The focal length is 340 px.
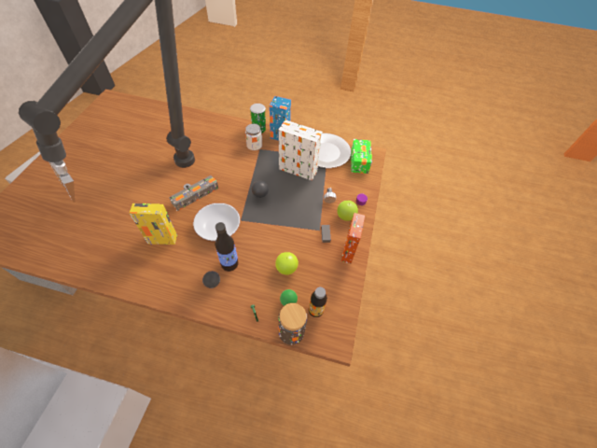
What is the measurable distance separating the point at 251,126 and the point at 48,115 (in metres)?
0.736

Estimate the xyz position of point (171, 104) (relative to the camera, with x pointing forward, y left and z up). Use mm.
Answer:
(1211, 456, 429)

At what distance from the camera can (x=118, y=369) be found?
1793mm

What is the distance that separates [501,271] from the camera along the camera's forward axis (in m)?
2.238

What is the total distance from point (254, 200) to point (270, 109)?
0.396 m

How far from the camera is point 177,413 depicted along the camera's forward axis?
1689mm

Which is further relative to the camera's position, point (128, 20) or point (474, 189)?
point (474, 189)

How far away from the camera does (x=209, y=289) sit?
111.8 centimetres

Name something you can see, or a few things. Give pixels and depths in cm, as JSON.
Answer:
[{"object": "bottle", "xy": [317, 302], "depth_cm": 99.2}, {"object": "plate", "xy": [333, 151], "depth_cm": 151.1}, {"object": "box", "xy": [361, 156], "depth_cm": 141.1}]

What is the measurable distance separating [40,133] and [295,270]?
812 mm

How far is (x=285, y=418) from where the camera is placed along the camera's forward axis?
66.91 inches

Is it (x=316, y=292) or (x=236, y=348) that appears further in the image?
(x=236, y=348)

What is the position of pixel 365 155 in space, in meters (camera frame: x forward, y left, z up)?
(1.416, -0.279, 0.287)

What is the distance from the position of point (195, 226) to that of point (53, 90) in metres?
0.557

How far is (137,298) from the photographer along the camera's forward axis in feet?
3.576

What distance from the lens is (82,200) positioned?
4.268ft

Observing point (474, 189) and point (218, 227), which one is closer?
point (218, 227)

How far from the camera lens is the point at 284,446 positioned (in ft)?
5.356
